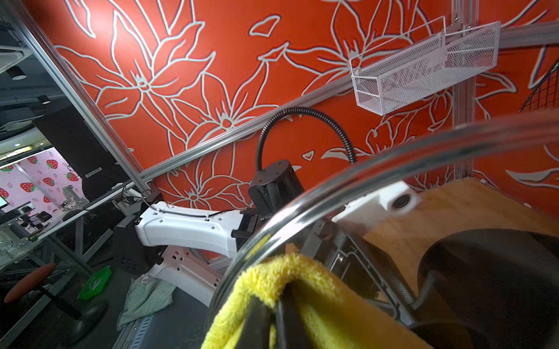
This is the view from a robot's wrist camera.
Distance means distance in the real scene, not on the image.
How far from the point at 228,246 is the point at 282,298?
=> 25.5 centimeters
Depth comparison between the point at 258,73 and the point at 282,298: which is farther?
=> the point at 258,73
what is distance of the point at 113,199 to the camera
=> 75.8 centimeters
